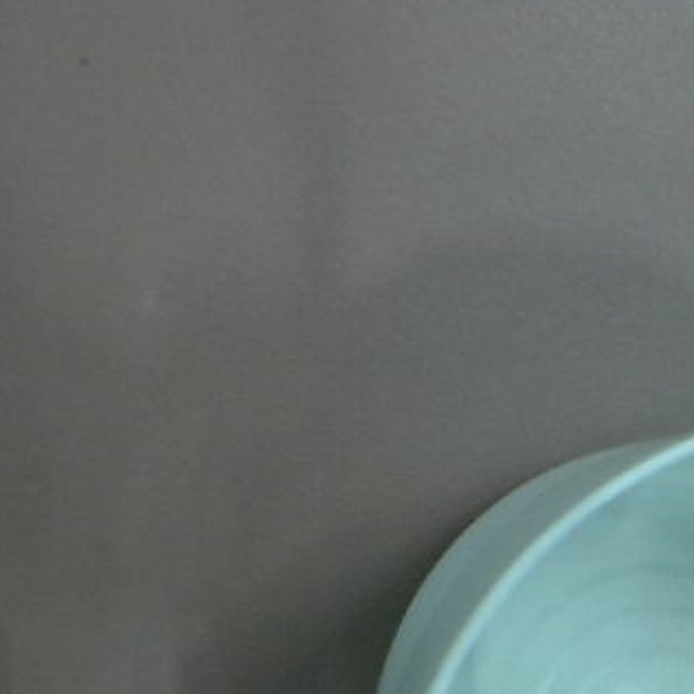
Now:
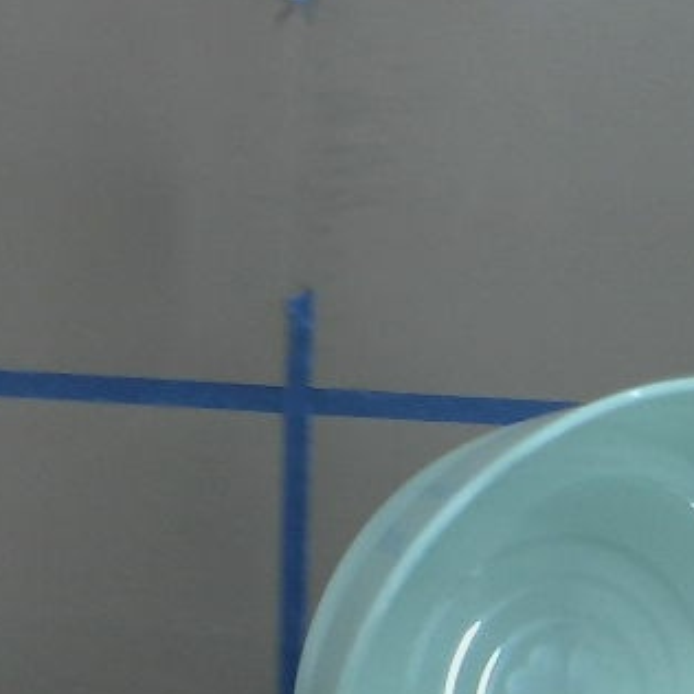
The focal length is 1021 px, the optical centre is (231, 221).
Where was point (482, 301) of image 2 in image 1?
out of view
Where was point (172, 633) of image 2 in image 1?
out of view
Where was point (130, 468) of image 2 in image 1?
out of view
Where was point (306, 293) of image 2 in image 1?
out of view
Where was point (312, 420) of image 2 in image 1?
out of view
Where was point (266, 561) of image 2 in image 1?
out of view
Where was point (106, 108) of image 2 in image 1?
out of view
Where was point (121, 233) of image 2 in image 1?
out of view
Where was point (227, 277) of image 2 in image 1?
out of view
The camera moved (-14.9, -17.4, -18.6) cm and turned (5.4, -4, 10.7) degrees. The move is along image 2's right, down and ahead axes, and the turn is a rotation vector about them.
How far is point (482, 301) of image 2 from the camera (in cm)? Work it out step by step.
In image 1: out of view, so can't triangulate
Depth: about 38.5 cm
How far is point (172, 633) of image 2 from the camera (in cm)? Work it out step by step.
In image 1: out of view, so can't triangulate
Depth: about 36.0 cm
